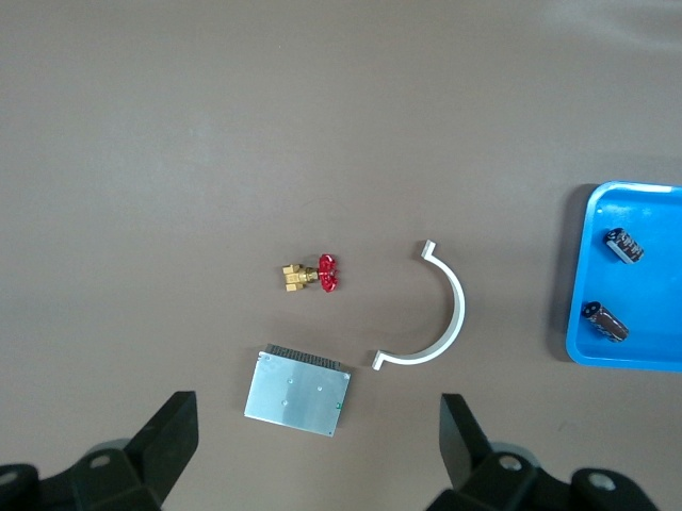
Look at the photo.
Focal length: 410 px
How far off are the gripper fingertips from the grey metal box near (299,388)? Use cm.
42.7 cm
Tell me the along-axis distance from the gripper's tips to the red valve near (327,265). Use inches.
15.3 in
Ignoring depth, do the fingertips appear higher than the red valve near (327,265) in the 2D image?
no
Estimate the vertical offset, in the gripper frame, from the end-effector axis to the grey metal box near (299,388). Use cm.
15.1 cm down
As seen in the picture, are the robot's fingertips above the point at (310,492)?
yes
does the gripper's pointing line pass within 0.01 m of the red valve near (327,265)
no
